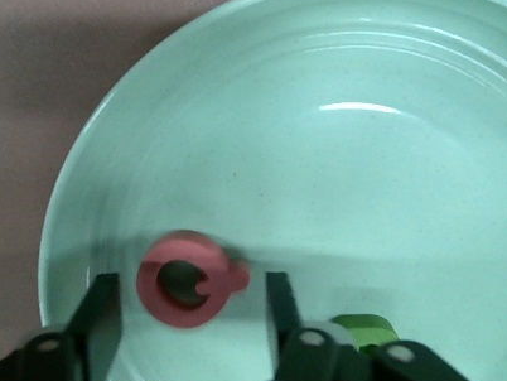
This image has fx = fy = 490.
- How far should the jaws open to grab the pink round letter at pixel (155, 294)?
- ~31 millimetres
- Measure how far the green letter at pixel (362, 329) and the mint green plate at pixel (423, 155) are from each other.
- ~62 millimetres
